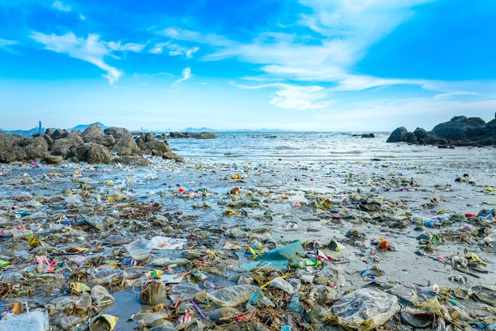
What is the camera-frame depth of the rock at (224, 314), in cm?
213.1
